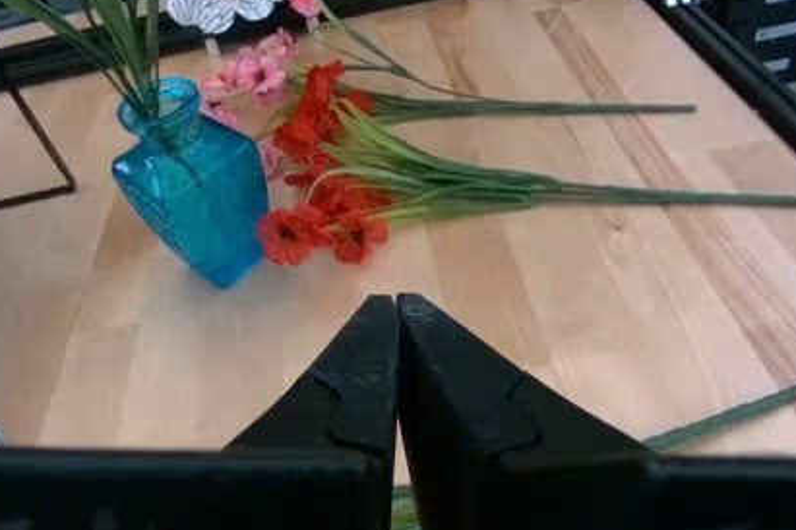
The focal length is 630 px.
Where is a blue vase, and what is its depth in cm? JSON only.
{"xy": [190, 178], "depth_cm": 34.4}
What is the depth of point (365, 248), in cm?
39.6
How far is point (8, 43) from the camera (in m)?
0.756
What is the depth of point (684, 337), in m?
0.315
